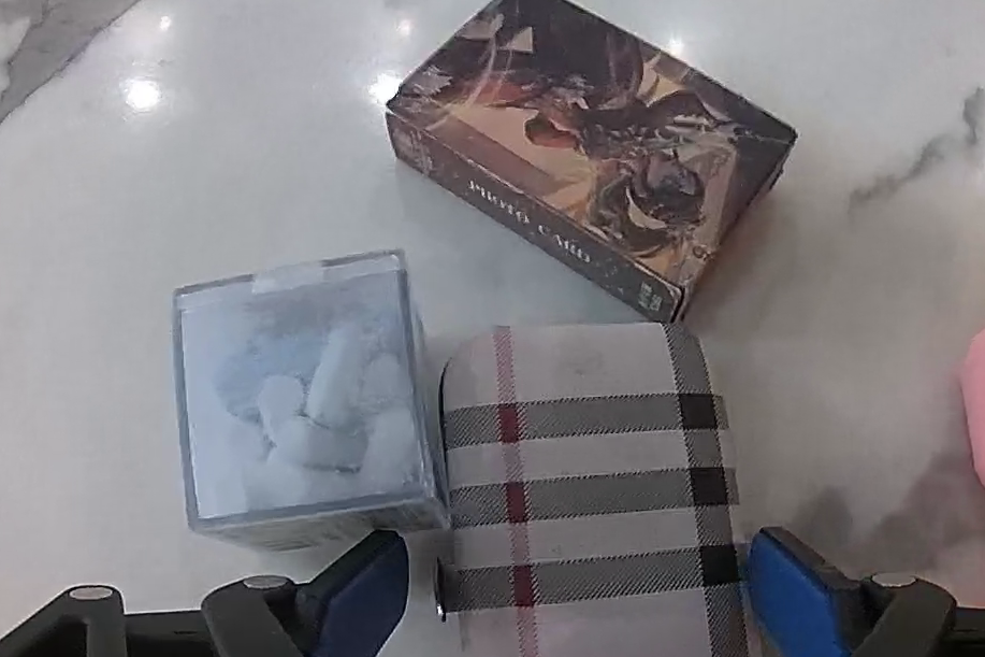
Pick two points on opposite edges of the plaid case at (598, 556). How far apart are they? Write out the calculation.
Physical size ≈ 5.5 cm
Edge pixels: (443, 577), (733, 539)
Size in the image = sqrt((733 - 443)^2 + (577 - 539)^2) = 292 px
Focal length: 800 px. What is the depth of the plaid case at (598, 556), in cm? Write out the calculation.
Depth = focal length * physical size / size in the image = 800 * 5.5 / 292 = 15.1 cm
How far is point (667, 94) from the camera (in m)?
0.189
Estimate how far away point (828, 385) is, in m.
0.191
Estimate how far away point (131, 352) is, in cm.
18.1
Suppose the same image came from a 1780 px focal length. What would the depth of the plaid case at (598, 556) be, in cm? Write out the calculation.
Depth = focal length * physical size / size in the image = 1780 * 5.5 / 292 = 33.5 cm
